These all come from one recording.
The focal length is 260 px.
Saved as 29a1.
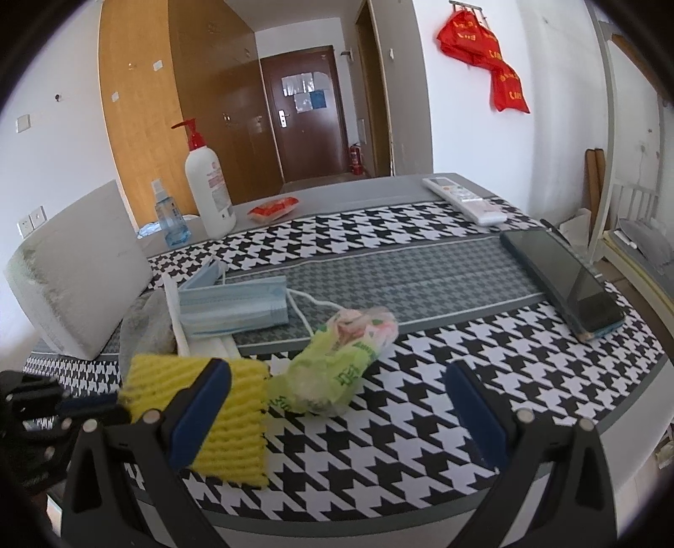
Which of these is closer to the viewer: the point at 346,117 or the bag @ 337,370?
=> bag @ 337,370
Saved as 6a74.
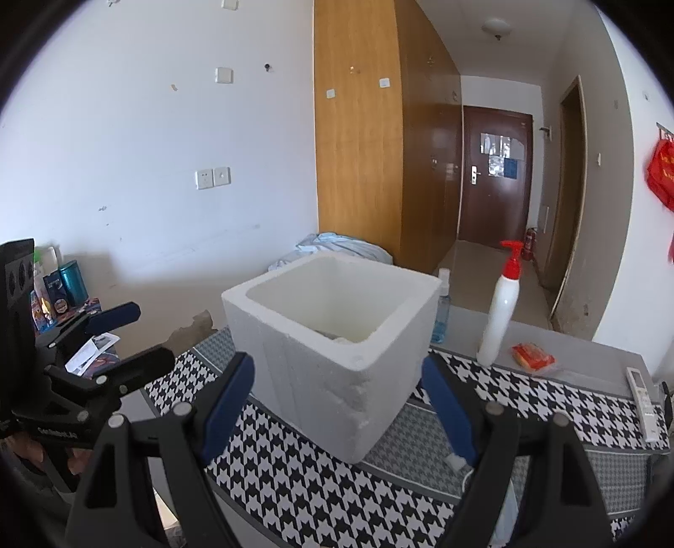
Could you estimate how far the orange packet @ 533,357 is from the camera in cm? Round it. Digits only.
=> 33
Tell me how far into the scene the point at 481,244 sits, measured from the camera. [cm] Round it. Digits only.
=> 336
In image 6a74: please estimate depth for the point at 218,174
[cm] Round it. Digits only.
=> 102
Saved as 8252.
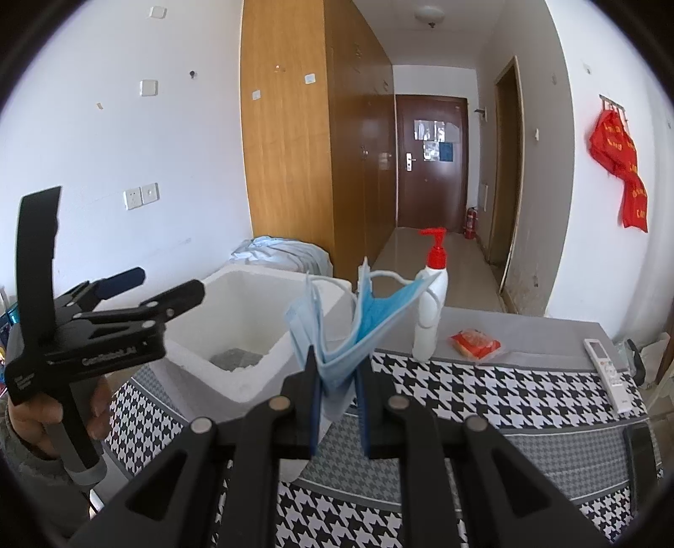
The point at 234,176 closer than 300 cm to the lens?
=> yes
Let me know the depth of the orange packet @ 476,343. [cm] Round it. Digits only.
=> 37
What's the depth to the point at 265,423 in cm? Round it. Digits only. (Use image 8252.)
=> 7
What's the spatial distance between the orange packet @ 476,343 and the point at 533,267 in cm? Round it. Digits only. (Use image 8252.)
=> 141
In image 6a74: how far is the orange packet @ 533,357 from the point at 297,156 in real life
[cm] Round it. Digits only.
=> 151
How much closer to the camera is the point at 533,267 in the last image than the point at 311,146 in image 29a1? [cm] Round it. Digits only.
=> 204
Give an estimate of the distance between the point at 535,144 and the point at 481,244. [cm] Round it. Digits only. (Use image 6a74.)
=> 175
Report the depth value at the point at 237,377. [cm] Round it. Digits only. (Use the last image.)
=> 16
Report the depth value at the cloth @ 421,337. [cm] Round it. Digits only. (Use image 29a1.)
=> 17
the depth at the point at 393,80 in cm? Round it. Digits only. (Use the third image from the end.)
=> 131
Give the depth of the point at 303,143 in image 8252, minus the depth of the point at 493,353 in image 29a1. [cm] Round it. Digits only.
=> 112
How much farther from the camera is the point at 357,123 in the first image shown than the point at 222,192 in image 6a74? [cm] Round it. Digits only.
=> 201
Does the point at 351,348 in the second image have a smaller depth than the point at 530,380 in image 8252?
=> yes
